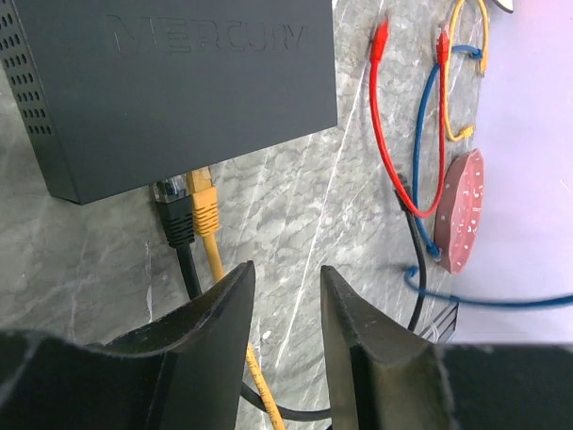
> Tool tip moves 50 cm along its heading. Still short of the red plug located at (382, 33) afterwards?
no
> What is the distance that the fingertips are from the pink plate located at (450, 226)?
41.9 cm
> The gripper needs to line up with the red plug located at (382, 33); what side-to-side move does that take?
6.8 cm to the right
